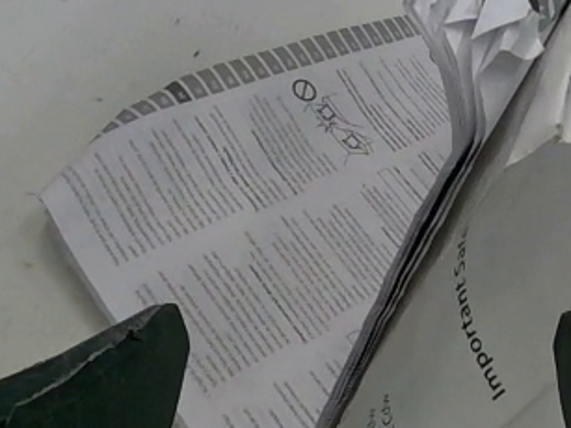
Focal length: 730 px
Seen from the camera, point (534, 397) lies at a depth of 27.0 centimeters.
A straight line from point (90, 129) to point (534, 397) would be 20.5 centimeters long.
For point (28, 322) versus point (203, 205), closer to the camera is point (28, 322).
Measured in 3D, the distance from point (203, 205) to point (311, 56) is 10.4 centimeters.
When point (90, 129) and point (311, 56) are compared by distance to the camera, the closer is point (90, 129).
